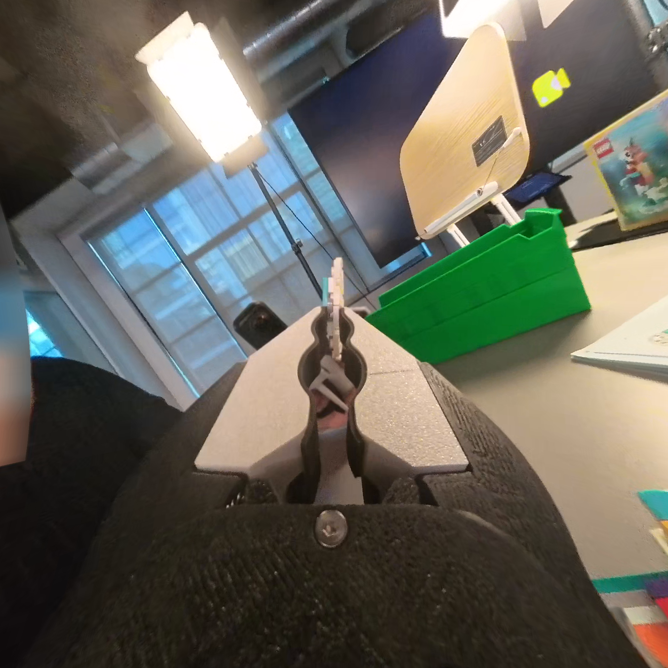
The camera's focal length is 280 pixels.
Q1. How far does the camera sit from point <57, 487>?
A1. 0.8 ft

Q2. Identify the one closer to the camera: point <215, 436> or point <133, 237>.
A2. Point <215, 436>

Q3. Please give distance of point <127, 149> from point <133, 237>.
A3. 3.8 ft

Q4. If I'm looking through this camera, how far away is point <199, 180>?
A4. 9.5 ft

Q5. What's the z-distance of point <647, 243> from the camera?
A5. 1.1 ft

